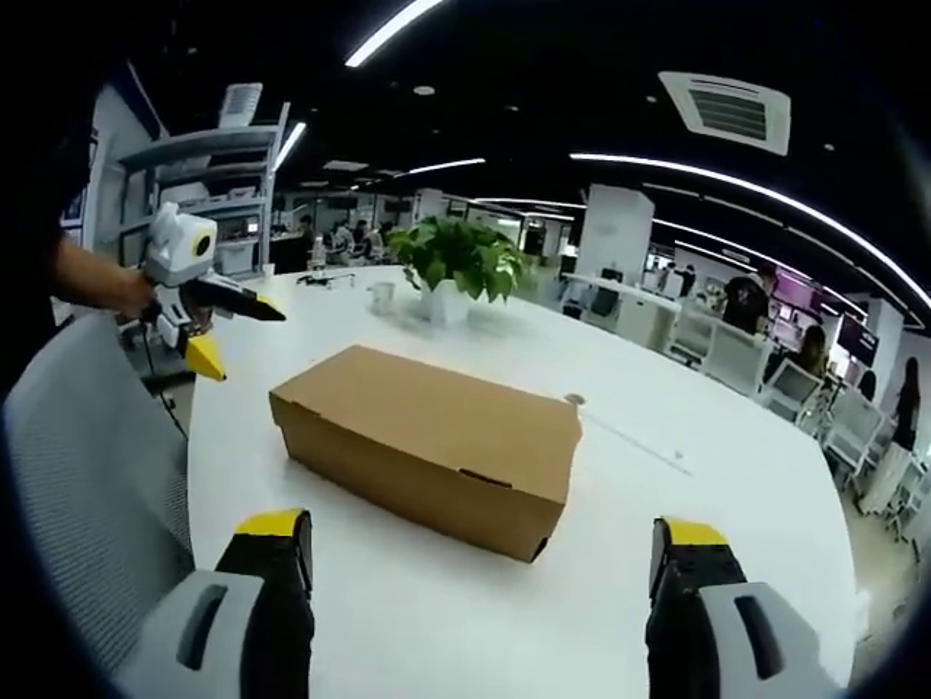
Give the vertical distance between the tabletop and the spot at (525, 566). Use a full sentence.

Measured up from the tabletop, the spot at (525, 566) is at 0.0 centimetres.

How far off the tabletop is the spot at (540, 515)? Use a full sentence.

Measured up from the tabletop, the spot at (540, 515) is at 7.3 centimetres.

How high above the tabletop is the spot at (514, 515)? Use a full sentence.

The spot at (514, 515) is 6.4 centimetres above the tabletop.

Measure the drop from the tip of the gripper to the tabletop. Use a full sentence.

The fingertips are 14.5 centimetres off the tabletop.

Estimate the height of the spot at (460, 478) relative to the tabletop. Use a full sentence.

Measured up from the tabletop, the spot at (460, 478) is at 8.5 centimetres.

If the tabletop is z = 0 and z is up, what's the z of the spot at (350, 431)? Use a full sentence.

Measured up from the tabletop, the spot at (350, 431) is at 8.9 centimetres.

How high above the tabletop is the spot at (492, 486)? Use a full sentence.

The spot at (492, 486) is 8.9 centimetres above the tabletop.

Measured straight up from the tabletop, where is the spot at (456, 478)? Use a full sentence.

Relative to the tabletop, the height of the spot at (456, 478) is 8.3 centimetres.

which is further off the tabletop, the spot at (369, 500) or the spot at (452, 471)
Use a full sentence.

Of the spot at (369, 500) and the spot at (452, 471), the spot at (452, 471) is higher.

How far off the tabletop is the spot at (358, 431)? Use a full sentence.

The spot at (358, 431) is 9.1 centimetres above the tabletop.

